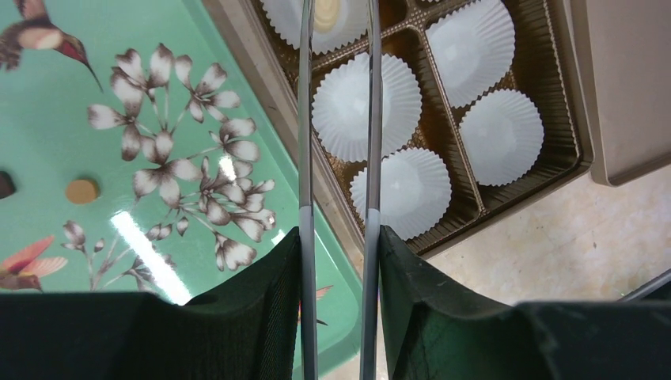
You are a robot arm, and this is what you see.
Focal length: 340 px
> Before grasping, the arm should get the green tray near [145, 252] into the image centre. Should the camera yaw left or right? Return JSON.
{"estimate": "left"}
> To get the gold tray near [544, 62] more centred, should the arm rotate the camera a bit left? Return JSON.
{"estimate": "no"}
